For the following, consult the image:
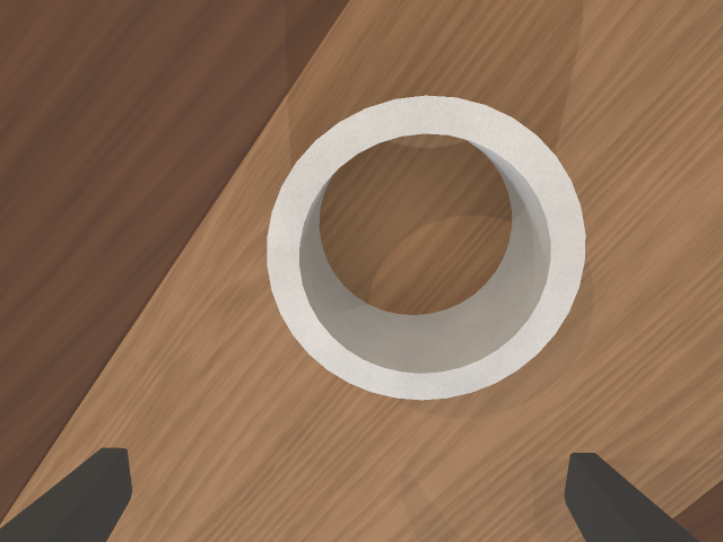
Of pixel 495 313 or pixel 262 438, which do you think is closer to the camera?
pixel 495 313

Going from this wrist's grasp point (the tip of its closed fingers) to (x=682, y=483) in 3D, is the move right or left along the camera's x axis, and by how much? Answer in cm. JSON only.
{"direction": "right", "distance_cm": 15.0}

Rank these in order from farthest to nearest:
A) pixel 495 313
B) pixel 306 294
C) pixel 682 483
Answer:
pixel 682 483 > pixel 495 313 > pixel 306 294

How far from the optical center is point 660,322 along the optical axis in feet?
0.67

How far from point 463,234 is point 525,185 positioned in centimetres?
4.9

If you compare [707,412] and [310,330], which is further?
[707,412]

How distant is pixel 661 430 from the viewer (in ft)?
0.72

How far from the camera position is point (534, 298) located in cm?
15.6

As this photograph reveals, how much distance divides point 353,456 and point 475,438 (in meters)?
0.06

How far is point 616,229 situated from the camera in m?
0.19

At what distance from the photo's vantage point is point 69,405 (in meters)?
0.23

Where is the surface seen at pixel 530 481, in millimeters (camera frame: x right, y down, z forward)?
(79, 99, 231)

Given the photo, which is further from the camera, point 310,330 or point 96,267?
point 96,267

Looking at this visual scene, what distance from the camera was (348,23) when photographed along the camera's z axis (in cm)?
17.4

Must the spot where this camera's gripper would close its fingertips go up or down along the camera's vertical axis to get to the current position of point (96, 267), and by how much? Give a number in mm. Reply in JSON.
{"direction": "up", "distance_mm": 36}

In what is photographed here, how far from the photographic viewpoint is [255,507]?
9.60 inches

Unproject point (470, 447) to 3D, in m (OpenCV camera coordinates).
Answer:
(0.050, 0.081, 0.227)

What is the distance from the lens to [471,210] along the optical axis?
0.19 metres

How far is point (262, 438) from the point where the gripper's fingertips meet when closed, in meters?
0.16

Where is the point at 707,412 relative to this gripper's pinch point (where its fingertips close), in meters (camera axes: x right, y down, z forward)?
(0.153, 0.028, 0.132)

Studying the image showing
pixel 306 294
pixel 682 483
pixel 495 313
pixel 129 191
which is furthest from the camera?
pixel 682 483

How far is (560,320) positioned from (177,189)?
0.15m

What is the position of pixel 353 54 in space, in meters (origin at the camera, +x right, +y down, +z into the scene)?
(-0.003, -0.078, 0.177)

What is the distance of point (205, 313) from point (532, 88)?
15.7 centimetres

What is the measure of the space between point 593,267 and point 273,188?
131 millimetres

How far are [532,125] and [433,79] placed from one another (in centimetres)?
4.0

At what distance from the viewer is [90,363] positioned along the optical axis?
8.85 inches
